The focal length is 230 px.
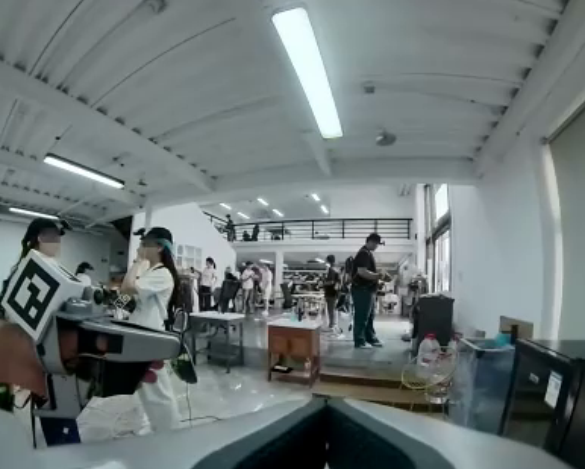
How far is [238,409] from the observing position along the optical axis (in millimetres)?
1851

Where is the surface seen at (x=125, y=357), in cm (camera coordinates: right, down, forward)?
(-17.4, 11.2, 18.8)

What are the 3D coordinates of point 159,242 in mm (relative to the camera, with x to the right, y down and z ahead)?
(-896, 23, 1494)

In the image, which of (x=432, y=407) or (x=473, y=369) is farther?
(x=432, y=407)

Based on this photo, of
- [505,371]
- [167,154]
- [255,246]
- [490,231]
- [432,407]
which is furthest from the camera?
[255,246]

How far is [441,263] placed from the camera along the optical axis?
4.26m

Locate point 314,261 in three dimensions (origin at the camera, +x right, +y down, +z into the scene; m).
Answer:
(0.465, 0.576, 4.891)

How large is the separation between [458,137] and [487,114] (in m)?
0.45

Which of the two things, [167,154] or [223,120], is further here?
[167,154]

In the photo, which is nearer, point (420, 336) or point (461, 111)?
point (461, 111)

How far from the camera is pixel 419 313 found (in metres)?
2.64

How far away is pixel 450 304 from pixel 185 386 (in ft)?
11.67

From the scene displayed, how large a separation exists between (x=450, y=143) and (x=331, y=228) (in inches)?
127.99

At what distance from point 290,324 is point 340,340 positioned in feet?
4.60

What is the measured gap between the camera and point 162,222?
4417 millimetres

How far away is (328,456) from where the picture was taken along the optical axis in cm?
7.4

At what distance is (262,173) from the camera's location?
3.44m

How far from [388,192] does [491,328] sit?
375.5 centimetres

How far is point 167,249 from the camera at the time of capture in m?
1.53

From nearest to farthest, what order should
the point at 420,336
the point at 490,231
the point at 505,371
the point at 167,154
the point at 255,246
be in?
the point at 505,371 < the point at 490,231 < the point at 420,336 < the point at 167,154 < the point at 255,246

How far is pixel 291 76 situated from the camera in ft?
5.60

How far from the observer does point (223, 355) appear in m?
3.02

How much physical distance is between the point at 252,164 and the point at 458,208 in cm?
325.0
